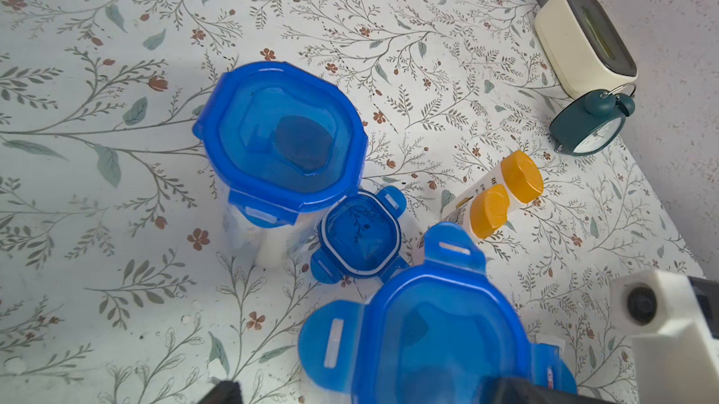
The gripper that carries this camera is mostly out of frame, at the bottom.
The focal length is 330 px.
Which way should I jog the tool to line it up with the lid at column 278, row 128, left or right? left
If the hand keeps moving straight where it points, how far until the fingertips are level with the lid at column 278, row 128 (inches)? 4.6 in
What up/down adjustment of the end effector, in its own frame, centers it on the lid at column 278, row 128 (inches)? up by 1.7 in
